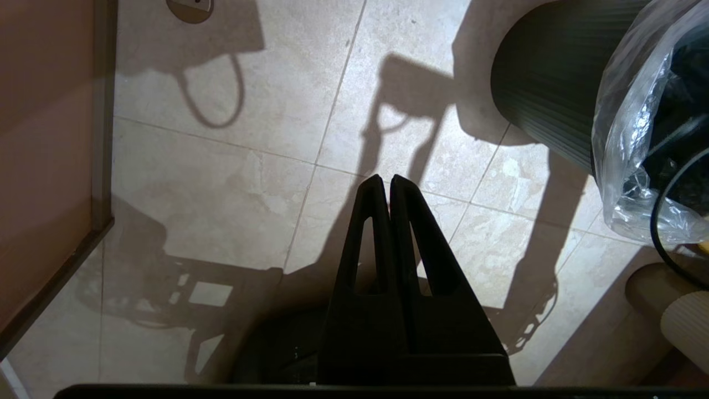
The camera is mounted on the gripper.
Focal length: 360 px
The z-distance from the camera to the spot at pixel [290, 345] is 0.577 m.
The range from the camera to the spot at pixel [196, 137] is 0.553 m.
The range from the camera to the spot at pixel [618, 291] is 0.883 m.
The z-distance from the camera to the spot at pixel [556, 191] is 0.709 m.
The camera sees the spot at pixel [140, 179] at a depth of 0.567 m.
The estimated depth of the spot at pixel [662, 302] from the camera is 0.796 m.
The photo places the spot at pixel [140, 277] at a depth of 0.649 m.
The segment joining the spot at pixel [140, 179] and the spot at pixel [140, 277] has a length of 0.198 m.
